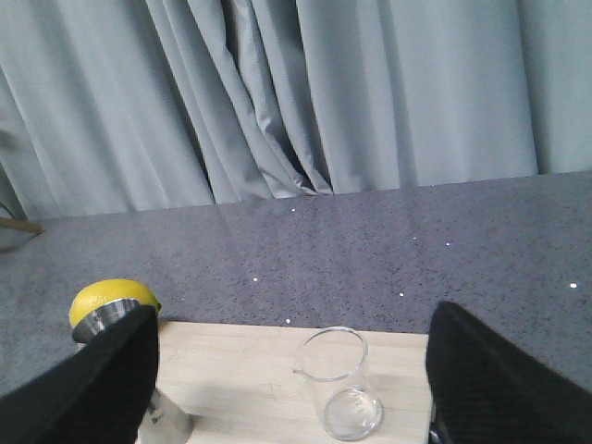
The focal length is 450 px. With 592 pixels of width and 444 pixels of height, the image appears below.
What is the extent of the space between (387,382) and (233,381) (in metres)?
0.132

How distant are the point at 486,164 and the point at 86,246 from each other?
672 millimetres

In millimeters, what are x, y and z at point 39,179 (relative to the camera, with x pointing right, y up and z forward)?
(-541, 68, 950)

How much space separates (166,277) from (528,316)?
44.7 cm

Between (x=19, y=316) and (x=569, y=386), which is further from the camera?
(x=19, y=316)

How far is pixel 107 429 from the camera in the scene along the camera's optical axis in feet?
0.280

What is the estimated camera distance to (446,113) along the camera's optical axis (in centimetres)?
63.5

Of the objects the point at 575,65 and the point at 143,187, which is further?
the point at 143,187

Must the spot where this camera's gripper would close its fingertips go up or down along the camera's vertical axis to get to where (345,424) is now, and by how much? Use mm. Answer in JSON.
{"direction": "down", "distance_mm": 117}

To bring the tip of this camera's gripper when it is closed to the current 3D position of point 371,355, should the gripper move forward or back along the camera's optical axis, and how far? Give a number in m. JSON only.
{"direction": "forward", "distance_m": 0.260}

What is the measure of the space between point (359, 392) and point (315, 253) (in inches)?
11.03

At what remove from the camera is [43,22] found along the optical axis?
770 millimetres

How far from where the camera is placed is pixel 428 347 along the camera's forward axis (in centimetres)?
11.5

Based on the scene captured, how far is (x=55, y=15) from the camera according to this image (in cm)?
77.4

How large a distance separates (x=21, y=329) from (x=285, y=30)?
0.535m

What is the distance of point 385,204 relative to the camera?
65.5 cm

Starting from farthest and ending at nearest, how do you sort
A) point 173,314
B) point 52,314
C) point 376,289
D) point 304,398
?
point 52,314 → point 173,314 → point 376,289 → point 304,398

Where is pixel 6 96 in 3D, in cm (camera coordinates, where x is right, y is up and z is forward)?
(-55.9, 22.1, 87.0)

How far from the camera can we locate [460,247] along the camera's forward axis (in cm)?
51.4

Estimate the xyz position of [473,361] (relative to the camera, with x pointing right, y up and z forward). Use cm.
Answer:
(3.5, -3.0, 9.2)

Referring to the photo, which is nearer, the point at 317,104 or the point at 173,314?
the point at 173,314

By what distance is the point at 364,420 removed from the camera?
0.321 metres

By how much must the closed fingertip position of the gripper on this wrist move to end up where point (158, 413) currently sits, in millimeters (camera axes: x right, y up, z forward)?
(-106, -117, 223)

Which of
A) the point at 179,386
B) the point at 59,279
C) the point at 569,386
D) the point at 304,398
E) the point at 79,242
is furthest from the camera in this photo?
the point at 79,242

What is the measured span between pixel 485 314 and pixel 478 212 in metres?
0.195

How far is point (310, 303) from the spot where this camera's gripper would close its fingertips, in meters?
0.379

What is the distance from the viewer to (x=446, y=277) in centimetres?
47.3
